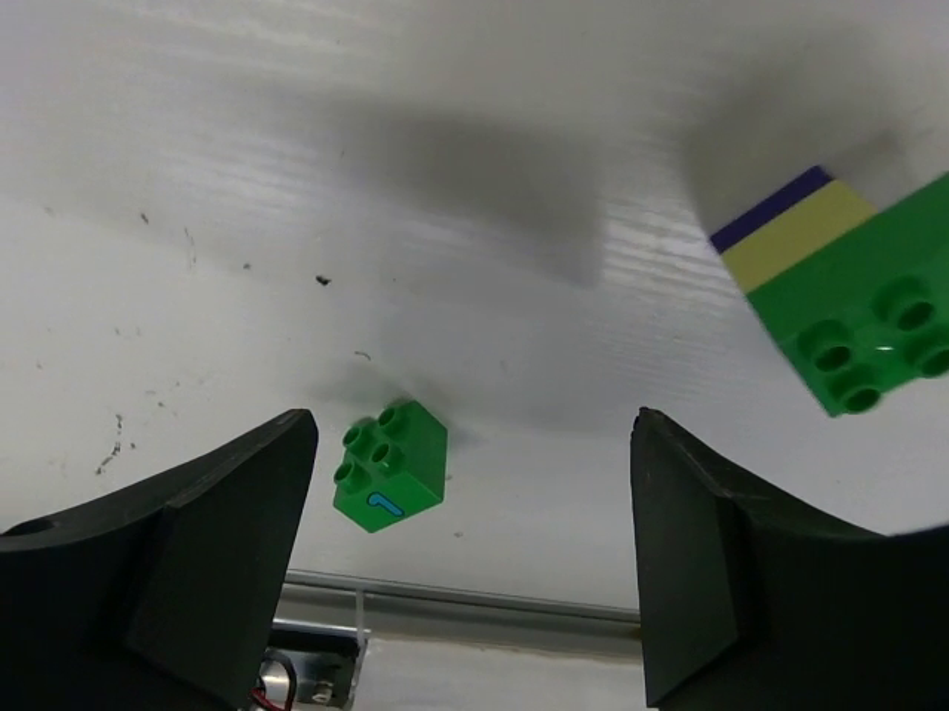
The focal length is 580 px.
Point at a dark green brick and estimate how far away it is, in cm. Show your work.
Location: (854, 314)
Opposite edges: (846, 234), (932, 376)
Span in pixels = √((932 − 846)² + (376 − 234)²) = 166 px
Physical span ≈ 3.6 cm
Distance from the camera = focal length × physical span ÷ span in pixels = 580 × 3.6 ÷ 166 = 12.6 cm
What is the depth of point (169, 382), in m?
0.195
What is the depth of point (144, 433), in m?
0.211
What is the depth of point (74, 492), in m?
0.234
